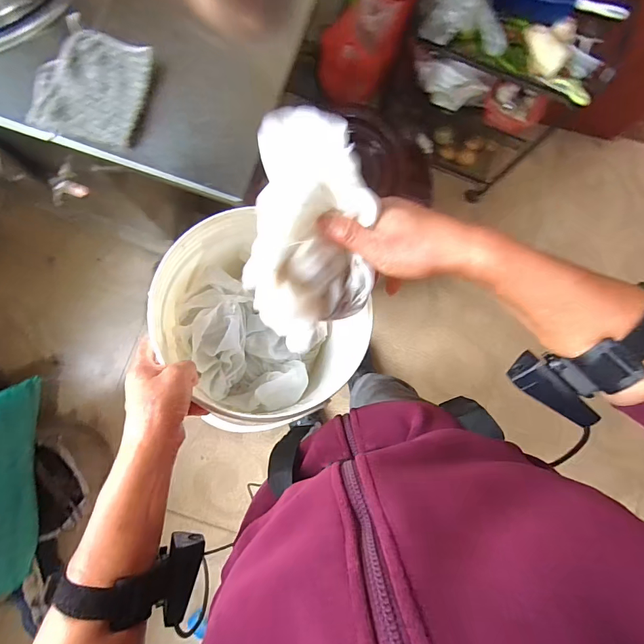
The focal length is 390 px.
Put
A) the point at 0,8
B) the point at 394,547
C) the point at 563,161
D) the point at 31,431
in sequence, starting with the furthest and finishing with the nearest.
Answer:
1. the point at 563,161
2. the point at 31,431
3. the point at 0,8
4. the point at 394,547

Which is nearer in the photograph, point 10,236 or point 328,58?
point 328,58

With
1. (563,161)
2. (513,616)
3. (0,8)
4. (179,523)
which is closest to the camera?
(513,616)

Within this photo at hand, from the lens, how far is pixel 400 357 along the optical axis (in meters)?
1.332

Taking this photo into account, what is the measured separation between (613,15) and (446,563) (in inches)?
46.91

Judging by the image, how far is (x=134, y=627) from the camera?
0.307 m

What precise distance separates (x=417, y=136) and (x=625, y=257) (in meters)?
0.881

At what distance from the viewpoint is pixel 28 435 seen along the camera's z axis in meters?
0.932

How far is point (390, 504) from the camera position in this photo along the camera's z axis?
0.208 metres

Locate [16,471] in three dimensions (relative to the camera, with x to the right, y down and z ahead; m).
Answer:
(-0.708, 0.348, 0.894)

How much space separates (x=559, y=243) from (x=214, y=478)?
4.565 ft

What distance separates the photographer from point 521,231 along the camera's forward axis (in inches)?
52.94

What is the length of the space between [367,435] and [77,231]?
1.235 metres

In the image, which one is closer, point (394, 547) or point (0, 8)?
point (394, 547)

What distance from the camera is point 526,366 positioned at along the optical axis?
315 mm

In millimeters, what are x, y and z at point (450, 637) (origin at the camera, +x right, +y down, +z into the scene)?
(43, 105, 128)

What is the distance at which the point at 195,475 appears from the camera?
3.972 feet

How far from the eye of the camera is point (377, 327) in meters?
1.322

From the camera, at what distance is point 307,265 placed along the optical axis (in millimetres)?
305

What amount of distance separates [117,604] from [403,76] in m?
1.214

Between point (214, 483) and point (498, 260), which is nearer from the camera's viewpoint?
point (498, 260)

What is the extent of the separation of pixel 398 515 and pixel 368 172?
78.6 cm

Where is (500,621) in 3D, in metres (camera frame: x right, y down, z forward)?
(0.060, 0.101, 0.130)
